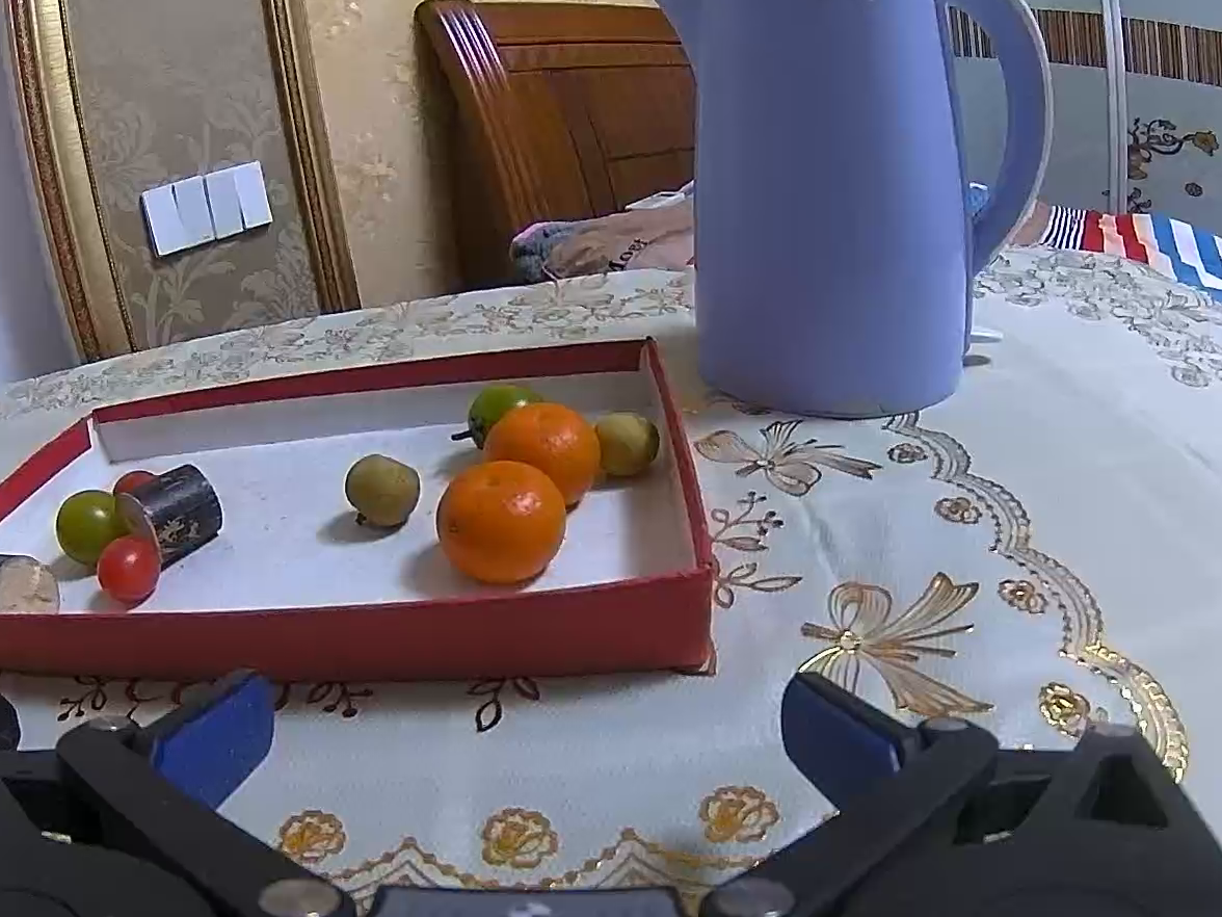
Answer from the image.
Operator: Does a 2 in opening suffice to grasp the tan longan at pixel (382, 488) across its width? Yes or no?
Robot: Yes.
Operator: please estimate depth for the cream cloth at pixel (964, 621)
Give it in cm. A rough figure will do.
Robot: I'd say 21 cm.
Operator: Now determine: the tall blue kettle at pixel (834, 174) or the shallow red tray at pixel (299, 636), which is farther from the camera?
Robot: The tall blue kettle is more distant.
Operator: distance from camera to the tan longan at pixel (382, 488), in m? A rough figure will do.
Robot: 0.30 m, roughly.
